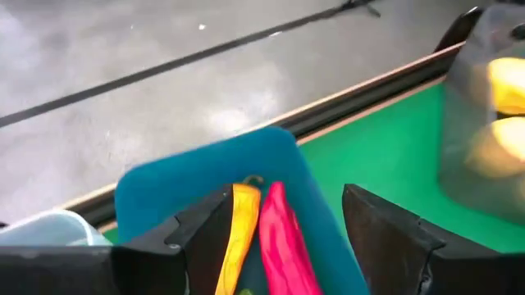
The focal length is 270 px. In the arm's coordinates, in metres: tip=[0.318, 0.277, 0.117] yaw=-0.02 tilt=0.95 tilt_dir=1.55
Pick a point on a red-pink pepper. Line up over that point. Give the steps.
Red-pink pepper: pixel (282, 238)
Spot straight below the gripper: (280, 249)
Error right in the picture ≈ 0.002 m
Error up in the picture ≈ 0.007 m
Picture right, in the arm's axes = (cos(yaw), sin(yaw)) = (cos(-0.02), sin(-0.02)) = (1.000, -0.020)
Picture up, in the arm's axes = (-sin(yaw), cos(yaw)) = (0.020, 1.000)
Move = error right × picture right + error up × picture up = 0.002 × (1.000, -0.020) + 0.007 × (0.020, 1.000) = (0.002, 0.007) m
Goal = tip + move = (0.318, 0.277) + (0.002, 0.007) = (0.320, 0.284) m
Distance to move = √(0.002² + 0.007²) = 0.007 m
Lined up to begin with (within 0.02 m)? 0.007 < 0.02, so yes
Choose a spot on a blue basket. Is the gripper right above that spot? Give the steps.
Blue basket: pixel (164, 184)
Spot straight below the gripper: (280, 249)
Error right in the picture ≈ -0.093 m
Error up in the picture ≈ 0.054 m
Picture right, in the arm's axes = (cos(yaw), sin(yaw)) = (cos(-0.02), sin(-0.02)) = (1.000, -0.020)
Picture up, in the arm's axes = (-sin(yaw), cos(yaw)) = (0.020, 1.000)
Move = error right × picture right + error up × picture up = -0.093 × (1.000, -0.020) + 0.054 × (0.020, 1.000) = (-0.092, 0.056) m
Goal = tip + move = (0.318, 0.277) + (-0.092, 0.056) = (0.226, 0.333) m
Distance to move = √((-0.092)² + 0.056²) = 0.108 m
Lined up (within 0.02 m)? 0.108 ≥ 0.02, so no
